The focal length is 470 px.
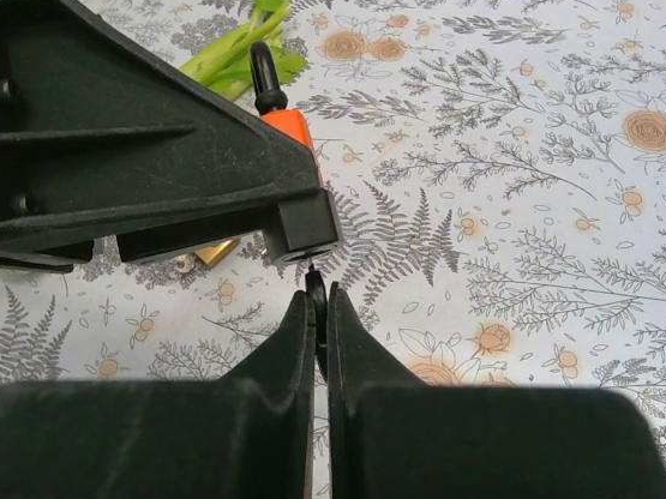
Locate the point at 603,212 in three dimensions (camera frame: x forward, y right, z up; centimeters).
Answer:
(32.9, 18.9, 2.6)

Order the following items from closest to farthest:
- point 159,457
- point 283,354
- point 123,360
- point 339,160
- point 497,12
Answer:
point 159,457 < point 283,354 < point 123,360 < point 339,160 < point 497,12

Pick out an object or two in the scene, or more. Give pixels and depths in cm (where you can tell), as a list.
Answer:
- small brass padlock (215, 254)
- key (316, 293): 13.8 cm
- green leafy stalk (244, 46)

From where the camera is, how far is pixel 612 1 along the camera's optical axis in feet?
1.368

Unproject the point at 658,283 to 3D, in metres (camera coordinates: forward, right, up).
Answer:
(0.304, 0.210, -0.022)

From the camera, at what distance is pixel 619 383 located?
28.1 centimetres

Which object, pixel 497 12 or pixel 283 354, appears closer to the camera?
pixel 283 354

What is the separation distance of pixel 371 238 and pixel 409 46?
19.6 centimetres

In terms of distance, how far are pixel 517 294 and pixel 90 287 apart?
0.304m

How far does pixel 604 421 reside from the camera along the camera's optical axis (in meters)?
0.033

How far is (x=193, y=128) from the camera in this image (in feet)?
0.411

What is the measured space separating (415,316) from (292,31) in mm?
300

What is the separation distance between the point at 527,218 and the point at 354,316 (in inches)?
10.03

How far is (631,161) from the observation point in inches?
13.57

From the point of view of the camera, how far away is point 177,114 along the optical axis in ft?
0.411

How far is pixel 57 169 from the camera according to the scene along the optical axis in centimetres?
11.9

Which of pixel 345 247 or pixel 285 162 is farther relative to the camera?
pixel 345 247

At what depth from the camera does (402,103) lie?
391mm
